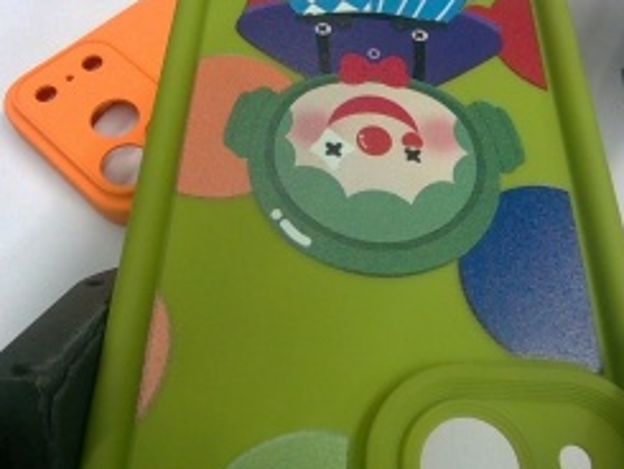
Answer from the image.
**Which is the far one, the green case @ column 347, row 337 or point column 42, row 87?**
point column 42, row 87

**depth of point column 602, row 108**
22.5 cm

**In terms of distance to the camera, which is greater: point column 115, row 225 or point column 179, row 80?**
point column 115, row 225

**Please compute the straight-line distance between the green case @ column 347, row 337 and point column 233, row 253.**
1.8 cm

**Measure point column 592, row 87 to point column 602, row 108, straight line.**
1.0 cm

